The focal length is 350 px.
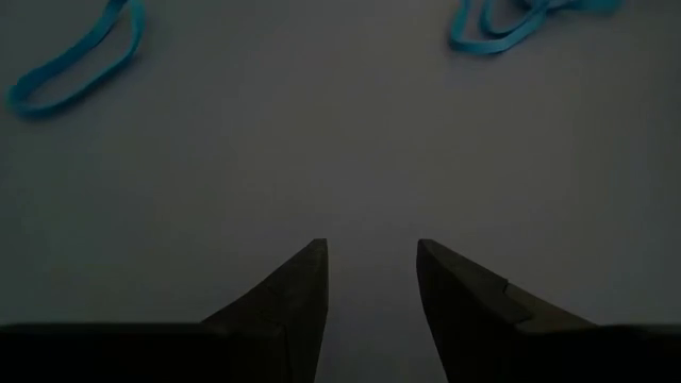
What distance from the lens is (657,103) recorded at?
18.3 centimetres

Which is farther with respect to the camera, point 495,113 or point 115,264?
point 495,113

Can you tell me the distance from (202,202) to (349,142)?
0.223 ft

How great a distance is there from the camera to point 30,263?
125 mm

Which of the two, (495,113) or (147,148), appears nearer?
(147,148)

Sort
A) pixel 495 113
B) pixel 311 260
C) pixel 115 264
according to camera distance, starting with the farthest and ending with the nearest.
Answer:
1. pixel 495 113
2. pixel 115 264
3. pixel 311 260

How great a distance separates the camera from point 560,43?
0.198 metres

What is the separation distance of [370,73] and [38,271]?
0.531 feet

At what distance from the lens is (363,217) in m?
0.143

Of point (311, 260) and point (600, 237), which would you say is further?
point (600, 237)

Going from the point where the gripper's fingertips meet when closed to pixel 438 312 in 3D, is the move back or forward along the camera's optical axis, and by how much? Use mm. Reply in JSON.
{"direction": "back", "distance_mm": 21}

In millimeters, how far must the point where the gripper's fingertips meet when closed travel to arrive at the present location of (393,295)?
30

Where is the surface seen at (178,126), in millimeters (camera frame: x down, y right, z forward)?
(-30, -73, 154)

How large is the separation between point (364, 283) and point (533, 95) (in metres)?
0.134

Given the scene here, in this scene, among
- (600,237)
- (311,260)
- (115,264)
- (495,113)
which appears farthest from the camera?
(495,113)

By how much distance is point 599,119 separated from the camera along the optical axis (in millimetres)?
175

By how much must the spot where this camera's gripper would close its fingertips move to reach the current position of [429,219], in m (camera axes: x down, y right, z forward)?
(-0.008, 0.026, 0.035)

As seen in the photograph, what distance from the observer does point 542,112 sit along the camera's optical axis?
17.4cm

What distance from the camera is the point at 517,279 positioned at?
136mm

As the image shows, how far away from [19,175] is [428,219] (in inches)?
6.60

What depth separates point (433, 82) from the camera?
177 mm

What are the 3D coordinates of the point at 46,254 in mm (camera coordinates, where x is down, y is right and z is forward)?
(23, -109, 126)

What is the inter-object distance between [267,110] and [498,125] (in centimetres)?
11.2

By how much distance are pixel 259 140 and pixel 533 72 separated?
0.492 feet

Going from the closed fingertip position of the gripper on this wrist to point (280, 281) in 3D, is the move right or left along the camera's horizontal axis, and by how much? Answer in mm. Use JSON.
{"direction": "left", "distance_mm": 24}

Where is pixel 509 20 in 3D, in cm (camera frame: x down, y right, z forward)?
(-10.1, 9.8, 20.1)

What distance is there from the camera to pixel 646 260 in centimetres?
14.4
